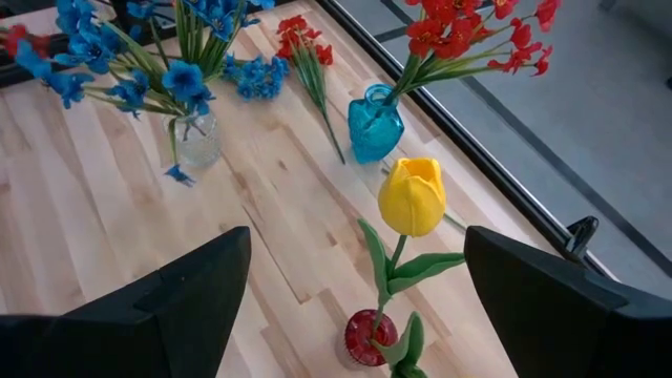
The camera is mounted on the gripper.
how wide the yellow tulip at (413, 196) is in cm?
3.4
